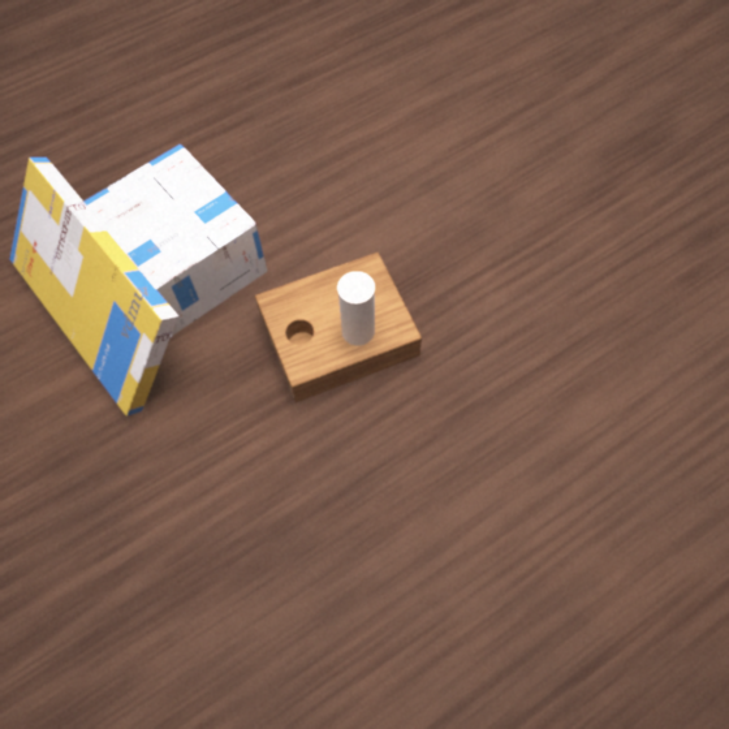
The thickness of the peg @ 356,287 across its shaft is 2 cm.
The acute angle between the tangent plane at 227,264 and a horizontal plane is 90°.
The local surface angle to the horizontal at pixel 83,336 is 55°.
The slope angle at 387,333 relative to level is 0°.
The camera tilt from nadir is 26°.
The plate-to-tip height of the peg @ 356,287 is 5 cm.
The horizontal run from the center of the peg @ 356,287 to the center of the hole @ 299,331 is 3 cm.
